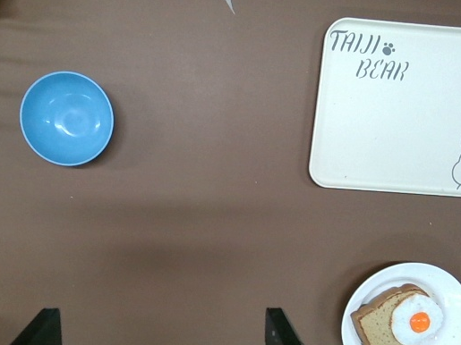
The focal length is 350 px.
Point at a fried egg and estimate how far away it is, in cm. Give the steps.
Location: (417, 318)
Edge pixels: (394, 334), (437, 305)
Apparent size = sqrt((437 - 394)**2 + (334 - 305)**2) = 52 px
Actual size ~ 8.7 cm
Distance = focal length * actual size / apparent size = 350 * 8.7 / 52 = 58.6 cm
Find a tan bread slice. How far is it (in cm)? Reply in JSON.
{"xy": [371, 319], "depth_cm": 57.4}
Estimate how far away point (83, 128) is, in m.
0.54
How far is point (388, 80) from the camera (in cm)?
55.3
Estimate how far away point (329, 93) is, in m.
0.56
